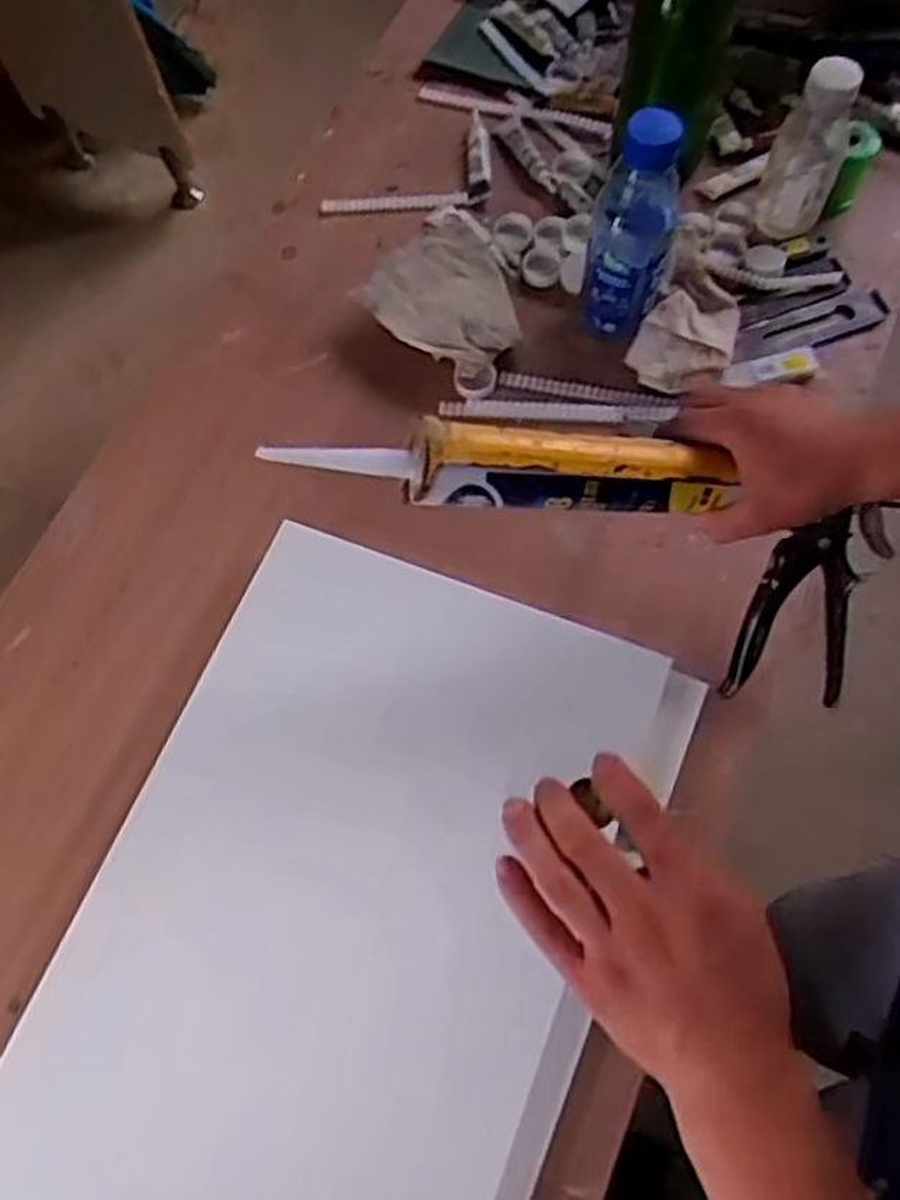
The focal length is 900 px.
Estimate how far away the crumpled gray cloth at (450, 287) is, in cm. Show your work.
Edge pixels: (405, 243), (491, 360)
Real size ≈ 13.1 cm
Apparent size = √((491 − 405)² + (360 − 243)²) = 145 px
Distance = focal length × real size / apparent size = 900 × 13.1 / 145 = 81.3 cm
